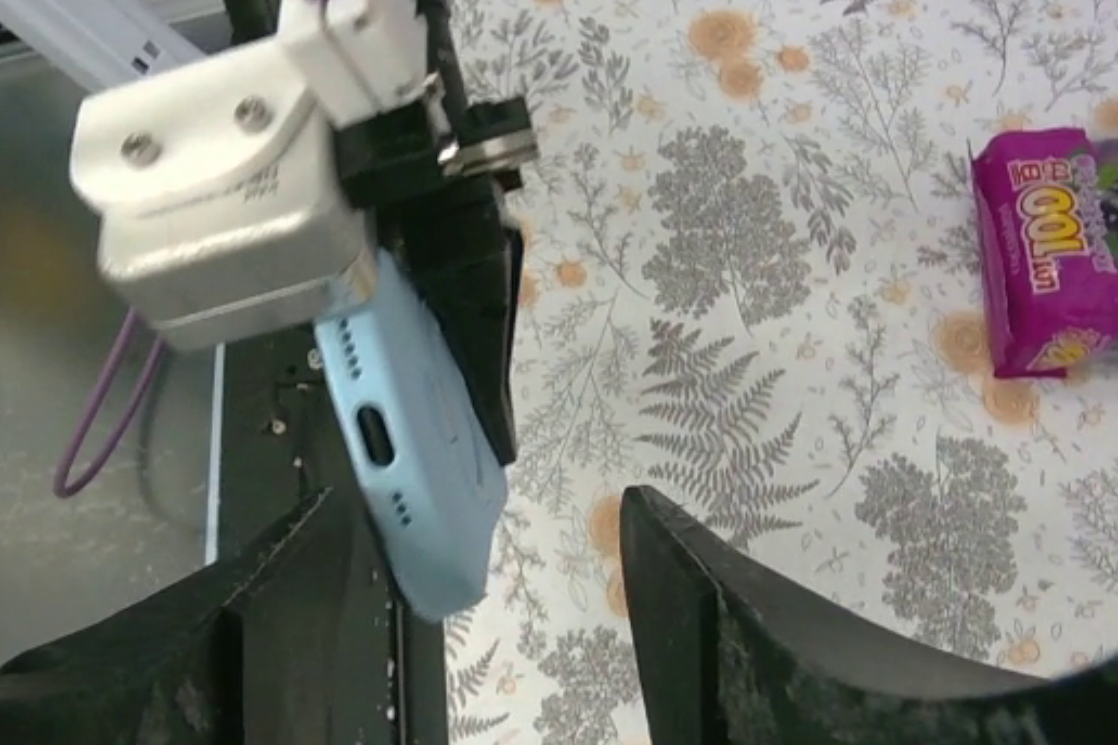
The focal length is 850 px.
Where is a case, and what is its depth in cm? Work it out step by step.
Position in the image: (417, 458)
Opposite edges: (367, 308), (479, 601)
Apparent span = sqrt((479 - 367)^2 + (601 - 308)^2) = 314 px
Actual span: about 5.9 cm
Distance from the camera = focal length * actual span / apparent span = 850 * 5.9 / 314 = 16.0 cm
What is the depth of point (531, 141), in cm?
18.9
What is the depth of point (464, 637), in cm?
51.6
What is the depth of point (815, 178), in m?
0.562
